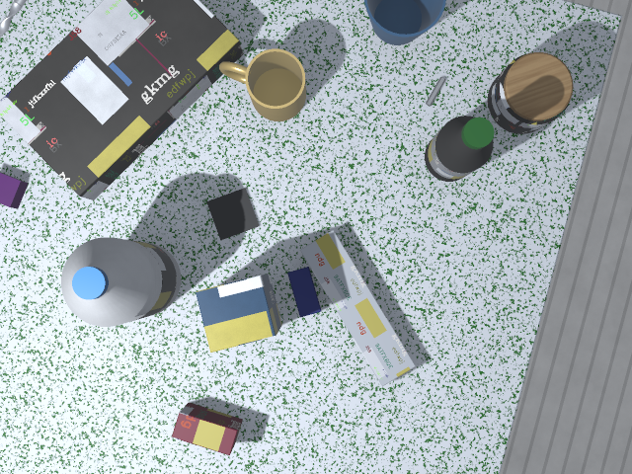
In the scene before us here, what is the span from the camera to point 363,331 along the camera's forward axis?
1.22m

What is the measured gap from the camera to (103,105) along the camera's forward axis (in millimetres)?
1192

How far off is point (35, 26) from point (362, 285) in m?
0.51

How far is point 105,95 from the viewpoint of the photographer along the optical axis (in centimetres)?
119.2

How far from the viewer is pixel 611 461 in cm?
217.9

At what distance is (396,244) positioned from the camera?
1265 millimetres

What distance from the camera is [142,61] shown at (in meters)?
1.19

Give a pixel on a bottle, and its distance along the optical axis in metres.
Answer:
[118, 280], 0.989 metres

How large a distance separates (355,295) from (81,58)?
1.356 ft

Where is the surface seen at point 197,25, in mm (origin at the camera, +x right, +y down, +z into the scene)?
(-135, -240, 1194)

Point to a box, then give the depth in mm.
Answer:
[207, 428], 1172 mm

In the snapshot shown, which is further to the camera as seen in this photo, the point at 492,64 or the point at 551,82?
the point at 492,64

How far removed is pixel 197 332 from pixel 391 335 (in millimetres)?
234

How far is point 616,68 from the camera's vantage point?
86.74 inches

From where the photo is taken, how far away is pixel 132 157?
4.086 feet

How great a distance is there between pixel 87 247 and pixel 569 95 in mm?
546

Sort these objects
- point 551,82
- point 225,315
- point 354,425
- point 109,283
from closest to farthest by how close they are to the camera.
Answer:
point 109,283
point 225,315
point 551,82
point 354,425

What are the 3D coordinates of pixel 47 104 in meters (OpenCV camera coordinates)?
(-0.304, -0.150, 1.192)

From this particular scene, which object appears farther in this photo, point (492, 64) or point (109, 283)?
point (492, 64)
